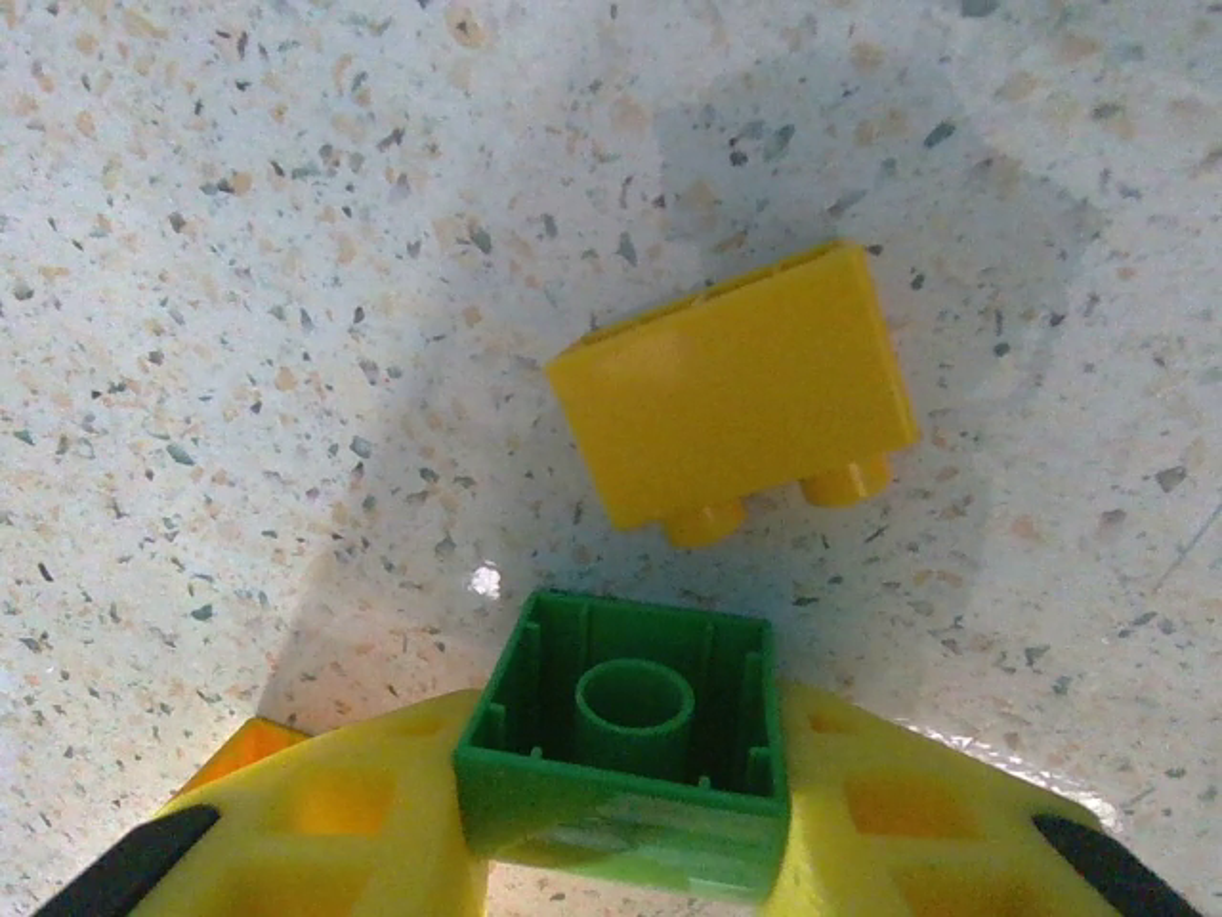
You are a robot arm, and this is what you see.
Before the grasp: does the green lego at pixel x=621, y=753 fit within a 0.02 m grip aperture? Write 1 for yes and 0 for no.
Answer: 0
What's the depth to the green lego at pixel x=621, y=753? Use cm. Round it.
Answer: Around 8 cm
